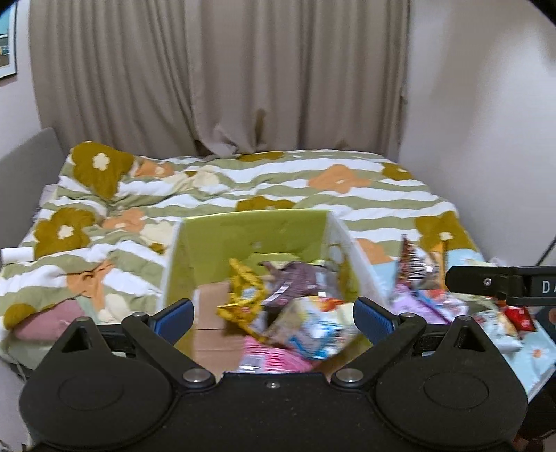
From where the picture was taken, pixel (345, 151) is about 1378 mm away.
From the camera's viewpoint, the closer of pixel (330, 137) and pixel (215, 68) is pixel (215, 68).
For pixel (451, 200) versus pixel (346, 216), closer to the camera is pixel (346, 216).
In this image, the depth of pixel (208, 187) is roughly 1003 mm.
